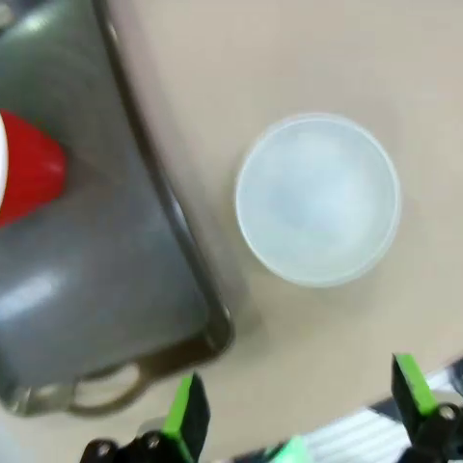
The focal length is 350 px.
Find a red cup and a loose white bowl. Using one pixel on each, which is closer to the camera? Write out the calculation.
Red cup: at (32, 172), depth ≈ 18.6 cm
Loose white bowl: at (316, 198), depth ≈ 25.6 cm
Comparison: 18.6 < 25.6
Closer to the camera: red cup
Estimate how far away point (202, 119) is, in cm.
25.4
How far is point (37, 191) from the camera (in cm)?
20.2
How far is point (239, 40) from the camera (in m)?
0.24
